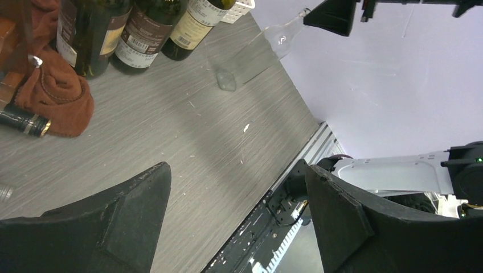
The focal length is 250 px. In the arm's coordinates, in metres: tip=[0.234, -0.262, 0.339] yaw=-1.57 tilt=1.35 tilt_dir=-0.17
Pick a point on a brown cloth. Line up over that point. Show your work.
Brown cloth: pixel (54, 96)
Where the gripper would land: (117, 216)
Error right in the picture ≈ -0.123 m
Error up in the picture ≈ 0.154 m
Picture right, in the arm's axes = (cos(yaw), sin(yaw)) = (cos(-1.57), sin(-1.57)) = (0.001, -1.000)
Picture up, in the arm's axes = (-sin(yaw), cos(yaw)) = (1.000, 0.001)
Move = error right × picture right + error up × picture up = -0.123 × (0.001, -1.000) + 0.154 × (1.000, 0.001) = (0.154, 0.123) m
Target = tip + move = (0.234, -0.262) + (0.154, 0.123) = (0.388, -0.139) m
Length of the move = √(0.154² + 0.123²) = 0.197 m
Lined up before the move (within 0.02 m)? 0.197 ≥ 0.02, so no
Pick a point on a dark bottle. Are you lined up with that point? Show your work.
Dark bottle: pixel (156, 14)
Where the gripper would land: (117, 216)
Error right in the picture ≈ -0.035 m (measured parallel to the ground, though from here the point appears right of the landing spot)
Error up in the picture ≈ 0.245 m
Picture right, in the arm's axes = (cos(yaw), sin(yaw)) = (cos(-1.57), sin(-1.57)) = (0.001, -1.000)
Picture up, in the arm's axes = (-sin(yaw), cos(yaw)) = (1.000, 0.001)
Move = error right × picture right + error up × picture up = -0.035 × (0.001, -1.000) + 0.245 × (1.000, 0.001) = (0.245, 0.035) m
Target = tip + move = (0.234, -0.262) + (0.245, 0.035) = (0.479, -0.227) m
Length of the move = √(0.245² + 0.035²) = 0.247 m
Lined up (within 0.02 m)? 0.247 ≥ 0.02, so no
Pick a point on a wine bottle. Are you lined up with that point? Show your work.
Wine bottle: pixel (93, 19)
Where the gripper would land: (117, 216)
Error right in the picture ≈ -0.102 m
Error up in the picture ≈ 0.203 m
Picture right, in the arm's axes = (cos(yaw), sin(yaw)) = (cos(-1.57), sin(-1.57)) = (0.001, -1.000)
Picture up, in the arm's axes = (-sin(yaw), cos(yaw)) = (1.000, 0.001)
Move = error right × picture right + error up × picture up = -0.102 × (0.001, -1.000) + 0.203 × (1.000, 0.001) = (0.203, 0.102) m
Target = tip + move = (0.234, -0.262) + (0.203, 0.102) = (0.437, -0.160) m
Length of the move = √(0.203² + 0.102²) = 0.227 m
Lined up (within 0.02 m)? 0.227 ≥ 0.02, so no
